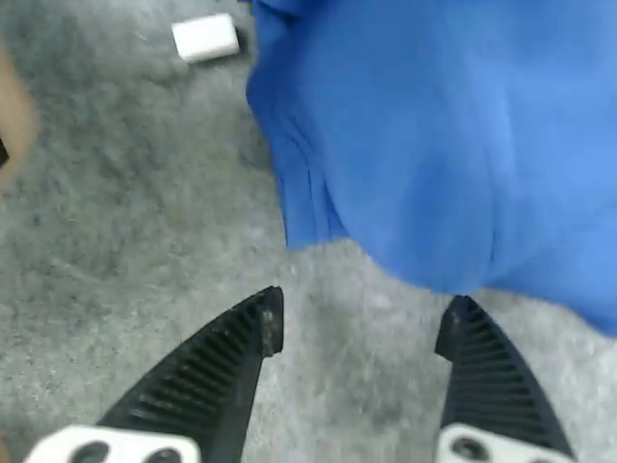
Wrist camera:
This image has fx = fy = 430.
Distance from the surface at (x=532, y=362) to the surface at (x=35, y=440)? 208 mm
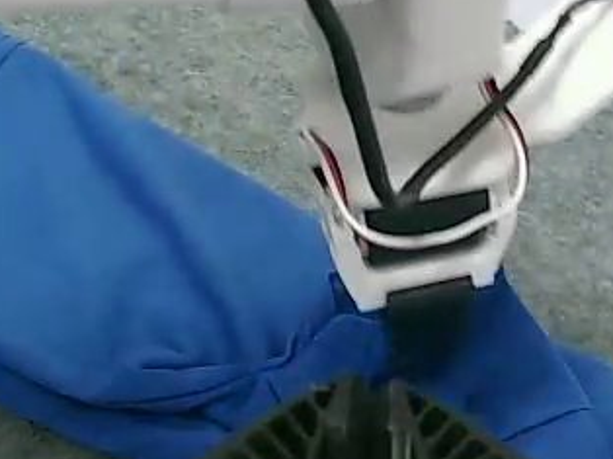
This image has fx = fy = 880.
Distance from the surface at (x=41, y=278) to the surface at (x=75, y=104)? 95 mm
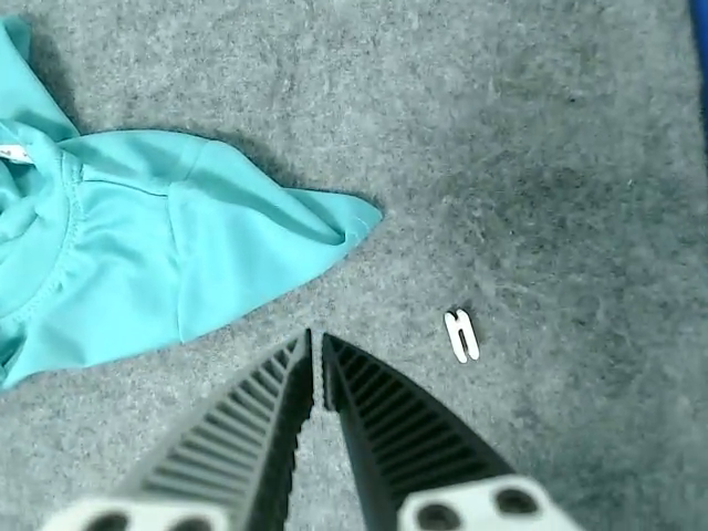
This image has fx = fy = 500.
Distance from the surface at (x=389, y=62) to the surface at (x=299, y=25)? 41 mm
